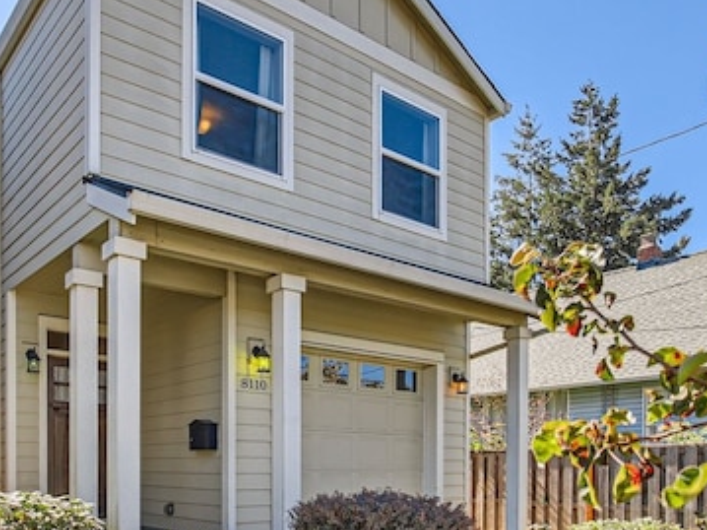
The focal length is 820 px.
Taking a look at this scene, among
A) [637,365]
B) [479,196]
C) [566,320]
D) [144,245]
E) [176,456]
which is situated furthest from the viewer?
[637,365]

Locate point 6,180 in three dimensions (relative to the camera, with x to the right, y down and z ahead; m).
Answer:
(-3.54, -0.86, 8.13)

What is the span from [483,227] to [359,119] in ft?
7.82

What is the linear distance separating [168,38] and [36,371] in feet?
11.7

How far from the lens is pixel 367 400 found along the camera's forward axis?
8.89m

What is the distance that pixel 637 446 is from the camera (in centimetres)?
155

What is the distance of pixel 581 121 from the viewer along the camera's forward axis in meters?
32.5

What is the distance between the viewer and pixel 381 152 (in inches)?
332

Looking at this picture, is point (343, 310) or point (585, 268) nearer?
point (585, 268)

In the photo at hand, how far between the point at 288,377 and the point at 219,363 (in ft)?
2.84

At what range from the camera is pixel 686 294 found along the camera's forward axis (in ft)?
55.3

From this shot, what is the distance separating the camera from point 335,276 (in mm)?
7321

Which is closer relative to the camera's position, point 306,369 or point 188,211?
point 188,211

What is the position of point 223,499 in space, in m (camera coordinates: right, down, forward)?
(-1.13, 2.02, 7.13)

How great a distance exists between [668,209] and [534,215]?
479 centimetres

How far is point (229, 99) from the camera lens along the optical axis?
22.9 ft

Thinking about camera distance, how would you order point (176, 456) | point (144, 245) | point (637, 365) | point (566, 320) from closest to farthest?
point (566, 320)
point (144, 245)
point (176, 456)
point (637, 365)

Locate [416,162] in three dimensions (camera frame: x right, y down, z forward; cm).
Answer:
(67, -111, 892)

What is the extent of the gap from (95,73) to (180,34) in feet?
2.95

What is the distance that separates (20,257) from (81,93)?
2206 millimetres

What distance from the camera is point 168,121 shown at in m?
6.44

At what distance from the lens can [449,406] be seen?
964 centimetres

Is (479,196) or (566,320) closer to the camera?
(566,320)
